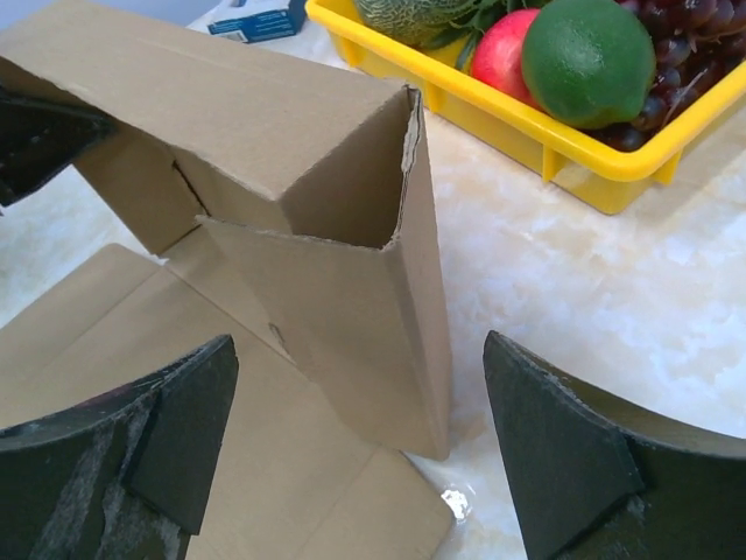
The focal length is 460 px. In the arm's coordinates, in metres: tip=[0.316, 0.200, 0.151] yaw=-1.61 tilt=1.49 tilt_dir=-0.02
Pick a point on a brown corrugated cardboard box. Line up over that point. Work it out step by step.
Brown corrugated cardboard box: at (298, 158)
Where the gripper would land: (396, 404)
Offset right in the image ≈ -0.004 m
Offset up in the image ≈ 0.035 m
Image right, in the arm's axes = (cos(yaw), sin(yaw)) = (cos(-1.61), sin(-1.61)) = (-0.039, -0.999)
Image up, in the arm's axes = (-sin(yaw), cos(yaw)) = (0.999, -0.039)
Move = offset right * image right + offset up * image up = -0.004 * (-0.039, -0.999) + 0.035 * (0.999, -0.039) = (0.035, 0.003) m
Goal = tip + move = (0.316, 0.200) + (0.035, 0.003) = (0.351, 0.203) m
Length of the move = sqrt(0.035^2 + 0.003^2) = 0.035 m
Already lined up (within 0.02 m)? 0.035 >= 0.02, so no
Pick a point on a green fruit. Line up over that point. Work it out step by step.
Green fruit: at (589, 53)
Where the gripper would land: (396, 404)
Offset right in the image ≈ 0.117 m
Offset up in the image ≈ 0.169 m
Image right, in the arm's axes = (cos(yaw), sin(yaw)) = (cos(-1.61), sin(-1.61)) = (-0.039, -0.999)
Image up, in the arm's axes = (-sin(yaw), cos(yaw)) = (0.999, -0.039)
Move = offset right * image right + offset up * image up = 0.117 * (-0.039, -0.999) + 0.169 * (0.999, -0.039) = (0.164, -0.123) m
Goal = tip + move = (0.316, 0.200) + (0.164, -0.123) = (0.480, 0.077) m
Length of the move = sqrt(0.164^2 + (-0.123)^2) = 0.205 m
Already lined up (within 0.02 m)? 0.205 >= 0.02, so no
